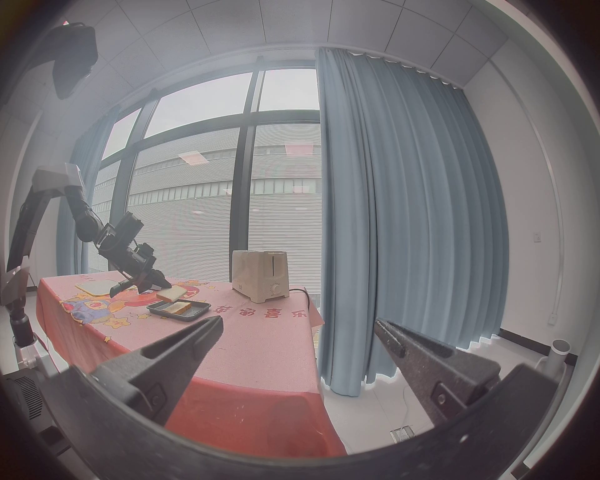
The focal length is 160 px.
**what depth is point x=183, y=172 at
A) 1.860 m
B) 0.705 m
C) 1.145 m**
C

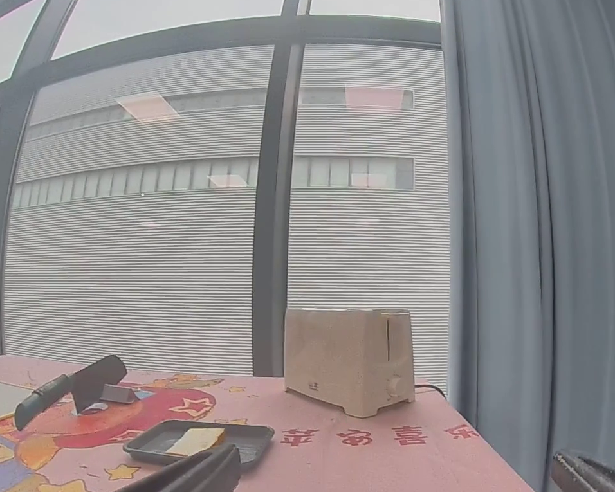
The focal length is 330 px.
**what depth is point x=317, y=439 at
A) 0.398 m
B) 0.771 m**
A

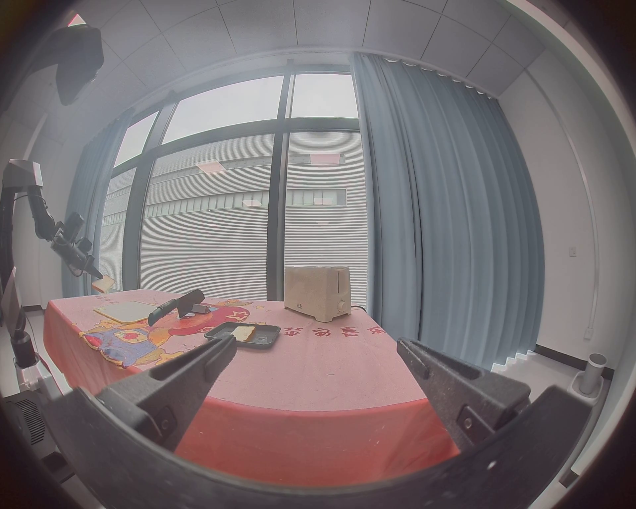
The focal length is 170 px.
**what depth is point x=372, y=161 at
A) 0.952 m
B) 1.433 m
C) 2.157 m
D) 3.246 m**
A

